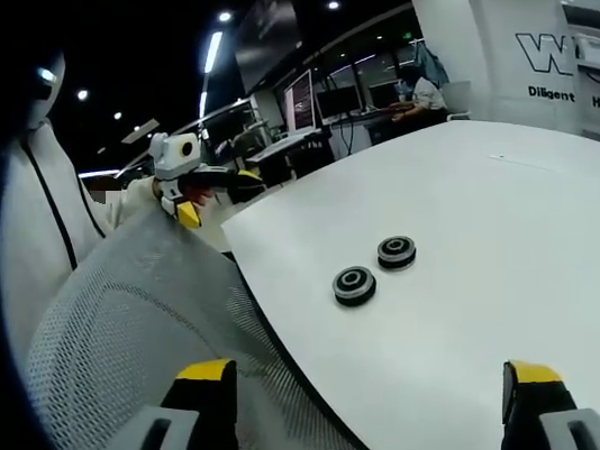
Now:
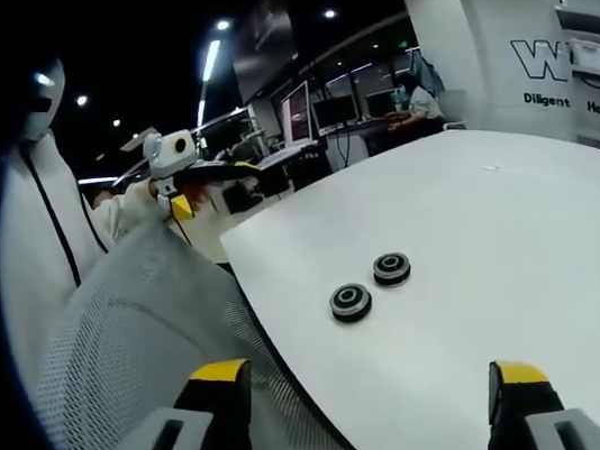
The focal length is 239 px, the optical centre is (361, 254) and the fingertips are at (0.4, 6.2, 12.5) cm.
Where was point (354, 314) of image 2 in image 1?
[358, 297]
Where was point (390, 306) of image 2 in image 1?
[394, 291]
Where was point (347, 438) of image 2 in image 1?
[351, 428]
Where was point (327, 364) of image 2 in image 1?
[329, 351]
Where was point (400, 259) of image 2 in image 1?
[405, 242]
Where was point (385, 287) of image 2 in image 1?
[390, 271]
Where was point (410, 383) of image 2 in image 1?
[415, 370]
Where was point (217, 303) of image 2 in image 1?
[218, 291]
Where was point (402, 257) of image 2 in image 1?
[408, 240]
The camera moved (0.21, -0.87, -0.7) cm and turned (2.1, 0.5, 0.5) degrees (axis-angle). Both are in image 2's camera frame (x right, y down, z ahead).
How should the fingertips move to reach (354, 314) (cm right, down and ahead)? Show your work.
Same point in image 1: (358, 297)
Lens distortion: small
Corrected for the turn = (358, 297) rotated by (-2.1, -0.5, -0.5) degrees = (356, 306)
Parallax in y = 306 - 314 = -8 px, too small to triangulate
Depth ~ 23.2 cm
Right of the camera ~ -0.7 cm
Down from the camera ~ 6.0 cm
From the fingertips = (right, down, depth) - fingertips = (-0.7, 6.0, 23.2) - (0.4, 6.2, 12.5) = (-1.1, -0.2, 10.7) cm
Would the fingertips close on that exact spot? no
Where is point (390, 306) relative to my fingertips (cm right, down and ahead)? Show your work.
Same point in image 1: (394, 291)
Lens distortion: small
Corrected for the turn = (394, 291) rotated by (-2.1, -0.5, -0.5) degrees = (392, 300)
Parallax in y = 300 - 306 = -6 px, too small to triangulate
Depth ~ 24.4 cm
Right of the camera ~ 3.0 cm
Down from the camera ~ 5.5 cm
From the fingertips = (right, down, depth) - fingertips = (3.0, 5.5, 24.4) - (0.4, 6.2, 12.5) = (2.6, -0.7, 11.9) cm
Would the fingertips close on that exact spot? no
